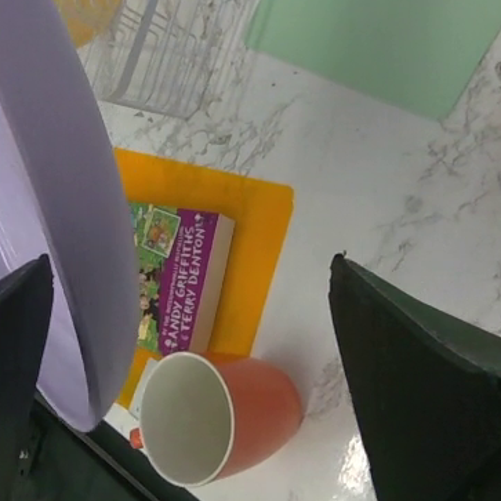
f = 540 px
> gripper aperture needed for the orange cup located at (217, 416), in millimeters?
That'd be about 70 mm.
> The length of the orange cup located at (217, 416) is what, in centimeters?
11.7 cm.
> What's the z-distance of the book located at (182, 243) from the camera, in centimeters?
47.7 cm, roughly.
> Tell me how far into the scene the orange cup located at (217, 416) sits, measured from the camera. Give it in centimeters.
Roughly 39.4 cm from the viewpoint.
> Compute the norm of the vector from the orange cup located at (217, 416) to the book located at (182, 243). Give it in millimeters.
Around 148 mm, point to point.
